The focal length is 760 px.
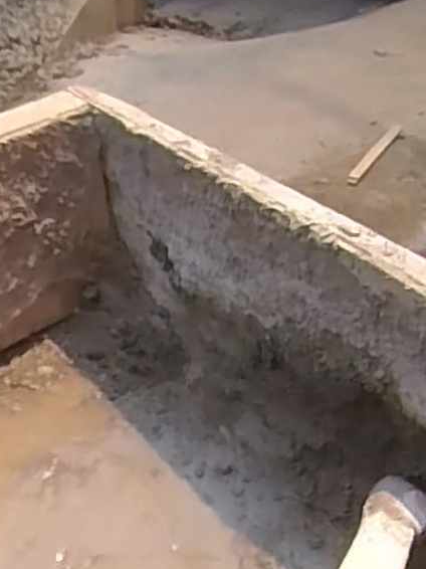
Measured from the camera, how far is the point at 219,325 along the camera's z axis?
975 millimetres

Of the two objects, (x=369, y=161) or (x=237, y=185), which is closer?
(x=237, y=185)

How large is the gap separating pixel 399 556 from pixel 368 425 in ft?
0.66

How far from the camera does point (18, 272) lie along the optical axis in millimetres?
1025

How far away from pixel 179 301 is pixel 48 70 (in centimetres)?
135.8

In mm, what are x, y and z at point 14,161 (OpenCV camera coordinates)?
(-247, -152, 966)

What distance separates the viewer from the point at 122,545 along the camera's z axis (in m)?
0.86

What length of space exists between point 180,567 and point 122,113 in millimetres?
558

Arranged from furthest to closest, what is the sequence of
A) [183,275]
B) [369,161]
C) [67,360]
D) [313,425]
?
1. [369,161]
2. [67,360]
3. [183,275]
4. [313,425]

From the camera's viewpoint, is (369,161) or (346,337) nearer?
(346,337)

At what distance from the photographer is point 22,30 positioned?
219.6 centimetres

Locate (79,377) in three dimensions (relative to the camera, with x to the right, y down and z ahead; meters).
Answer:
(-0.189, 0.132, 1.074)

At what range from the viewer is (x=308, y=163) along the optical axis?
5.367 ft

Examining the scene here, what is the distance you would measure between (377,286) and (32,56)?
167.8cm

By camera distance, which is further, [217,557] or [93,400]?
[93,400]

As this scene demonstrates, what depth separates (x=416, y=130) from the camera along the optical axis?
174.7 centimetres

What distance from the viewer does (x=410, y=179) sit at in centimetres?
156.1

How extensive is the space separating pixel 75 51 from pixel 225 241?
1.59 m

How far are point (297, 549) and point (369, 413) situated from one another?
0.17 metres

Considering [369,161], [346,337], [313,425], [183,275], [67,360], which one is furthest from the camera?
[369,161]

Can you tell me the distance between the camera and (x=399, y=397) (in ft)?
2.53

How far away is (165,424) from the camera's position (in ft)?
3.27

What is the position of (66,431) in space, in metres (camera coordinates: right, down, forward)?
(-0.195, 0.196, 1.002)
